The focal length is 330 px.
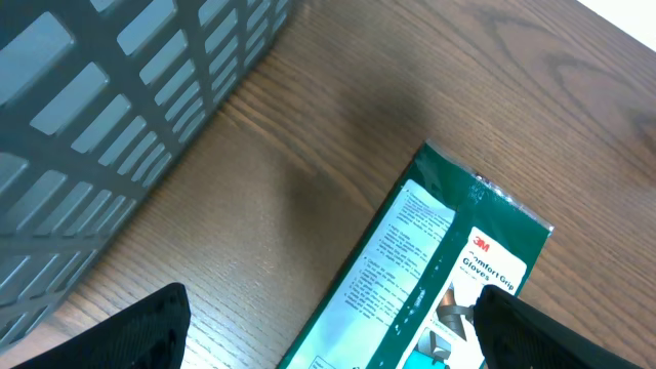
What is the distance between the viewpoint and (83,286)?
23.8 cm

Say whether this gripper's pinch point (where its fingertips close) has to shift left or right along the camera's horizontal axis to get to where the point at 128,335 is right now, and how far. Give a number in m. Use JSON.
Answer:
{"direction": "left", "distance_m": 0.041}

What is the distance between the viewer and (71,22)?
0.089m

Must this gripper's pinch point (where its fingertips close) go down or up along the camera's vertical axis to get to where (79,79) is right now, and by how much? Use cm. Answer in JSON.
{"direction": "up", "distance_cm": 6.7}

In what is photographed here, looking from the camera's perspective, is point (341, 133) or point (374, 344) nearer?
point (374, 344)

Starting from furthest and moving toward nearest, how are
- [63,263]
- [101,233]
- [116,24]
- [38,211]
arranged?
[101,233] > [63,263] > [38,211] > [116,24]

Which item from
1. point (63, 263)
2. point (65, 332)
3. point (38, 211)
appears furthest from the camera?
point (65, 332)

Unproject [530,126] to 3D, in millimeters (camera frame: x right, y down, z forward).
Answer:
(203, -60, 334)

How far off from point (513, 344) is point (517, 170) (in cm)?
28.4

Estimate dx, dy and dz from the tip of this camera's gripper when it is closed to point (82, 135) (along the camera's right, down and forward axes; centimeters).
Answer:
(-8.9, -5.2, 2.4)

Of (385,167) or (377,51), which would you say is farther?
(377,51)

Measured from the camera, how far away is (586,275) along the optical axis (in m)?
0.308

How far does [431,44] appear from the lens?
0.336m

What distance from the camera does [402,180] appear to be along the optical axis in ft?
0.957

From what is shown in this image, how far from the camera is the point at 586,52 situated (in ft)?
1.211

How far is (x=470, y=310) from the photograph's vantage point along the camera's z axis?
10.53 inches

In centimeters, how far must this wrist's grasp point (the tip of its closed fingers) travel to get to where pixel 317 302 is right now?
17.8

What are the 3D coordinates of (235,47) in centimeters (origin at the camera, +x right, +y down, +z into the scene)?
(-5.7, -8.3, 19.9)

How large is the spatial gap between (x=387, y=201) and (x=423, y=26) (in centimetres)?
19.1

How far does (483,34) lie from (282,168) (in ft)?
0.849

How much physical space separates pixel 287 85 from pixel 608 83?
1.159 feet

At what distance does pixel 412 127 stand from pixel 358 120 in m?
0.052

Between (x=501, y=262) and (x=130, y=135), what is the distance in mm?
287

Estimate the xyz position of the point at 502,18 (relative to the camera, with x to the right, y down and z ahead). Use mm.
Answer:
(188, -181, 359)

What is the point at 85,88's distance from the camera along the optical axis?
0.351 feet

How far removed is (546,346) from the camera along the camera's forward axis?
0.213 ft

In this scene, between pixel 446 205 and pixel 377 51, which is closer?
pixel 446 205
